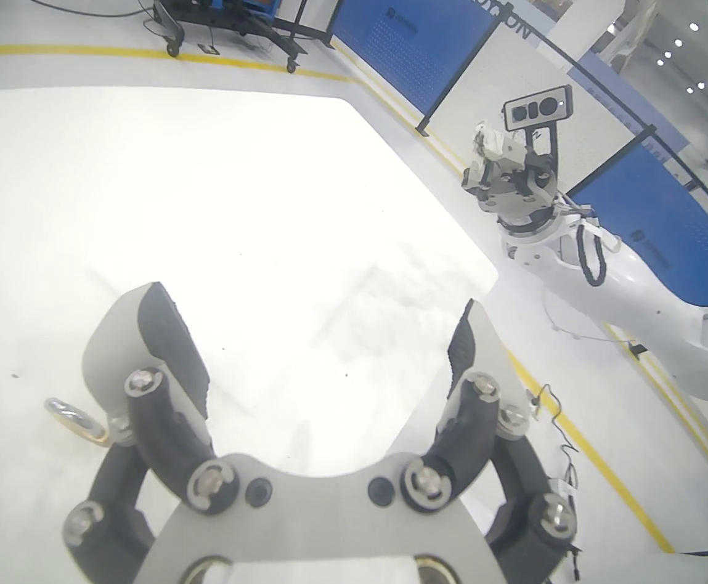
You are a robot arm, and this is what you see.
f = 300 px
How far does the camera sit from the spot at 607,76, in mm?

3029 millimeters.

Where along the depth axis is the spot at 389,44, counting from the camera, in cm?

274.9 centimeters.

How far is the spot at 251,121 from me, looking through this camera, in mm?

492 millimeters.

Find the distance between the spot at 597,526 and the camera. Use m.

1.321 meters.

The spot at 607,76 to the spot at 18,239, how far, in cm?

466.4 centimeters.

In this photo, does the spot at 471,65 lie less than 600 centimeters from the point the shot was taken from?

Yes.

